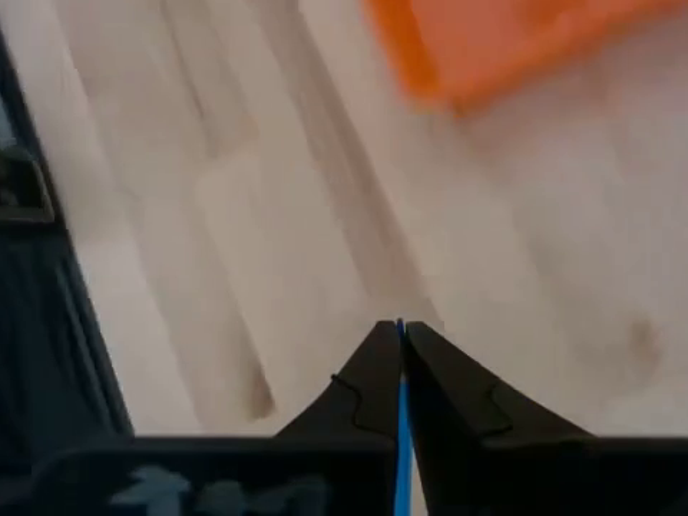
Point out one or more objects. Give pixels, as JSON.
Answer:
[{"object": "thin blue pen", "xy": [403, 466]}]

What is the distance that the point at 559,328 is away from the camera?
0.188 meters

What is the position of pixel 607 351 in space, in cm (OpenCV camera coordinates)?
(10.6, 3.8, 18.3)

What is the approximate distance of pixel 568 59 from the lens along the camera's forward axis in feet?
0.616

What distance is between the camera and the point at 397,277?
210mm

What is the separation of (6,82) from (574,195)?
0.331m

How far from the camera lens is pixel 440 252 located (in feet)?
0.669

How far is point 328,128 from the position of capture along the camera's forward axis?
221 mm

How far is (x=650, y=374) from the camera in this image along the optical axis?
7.00 inches

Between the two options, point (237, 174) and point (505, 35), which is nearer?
point (505, 35)

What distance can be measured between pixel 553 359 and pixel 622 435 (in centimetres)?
3.9

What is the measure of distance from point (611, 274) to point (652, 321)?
2.4cm

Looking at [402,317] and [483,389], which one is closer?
[483,389]

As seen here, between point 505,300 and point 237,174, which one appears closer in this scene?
point 505,300

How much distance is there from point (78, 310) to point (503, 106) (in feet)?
0.829

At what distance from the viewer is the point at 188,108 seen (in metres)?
0.246

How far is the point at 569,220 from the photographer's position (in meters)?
0.187

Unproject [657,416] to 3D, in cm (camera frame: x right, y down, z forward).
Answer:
(12.3, 6.2, 17.7)
